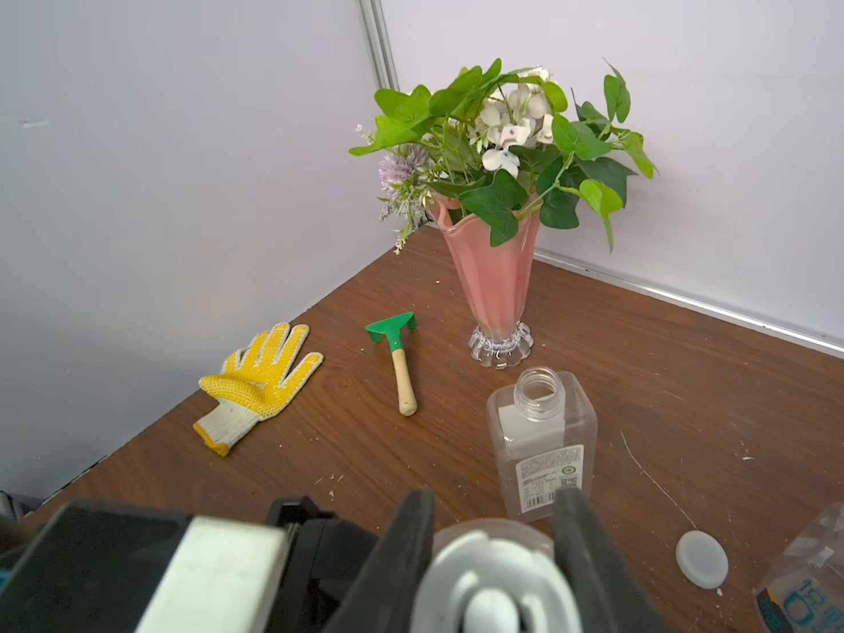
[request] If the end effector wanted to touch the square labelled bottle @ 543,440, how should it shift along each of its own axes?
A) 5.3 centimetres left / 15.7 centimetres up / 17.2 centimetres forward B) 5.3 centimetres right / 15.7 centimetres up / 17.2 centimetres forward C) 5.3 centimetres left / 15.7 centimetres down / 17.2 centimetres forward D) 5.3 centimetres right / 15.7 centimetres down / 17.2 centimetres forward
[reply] D
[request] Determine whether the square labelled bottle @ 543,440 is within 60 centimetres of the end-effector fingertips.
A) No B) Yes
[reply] B
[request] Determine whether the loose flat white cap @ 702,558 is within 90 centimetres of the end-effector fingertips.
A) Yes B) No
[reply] A
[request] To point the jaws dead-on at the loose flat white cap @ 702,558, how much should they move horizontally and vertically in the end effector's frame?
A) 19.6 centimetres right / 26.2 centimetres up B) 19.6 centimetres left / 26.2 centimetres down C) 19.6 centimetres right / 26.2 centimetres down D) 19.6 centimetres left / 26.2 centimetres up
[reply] C
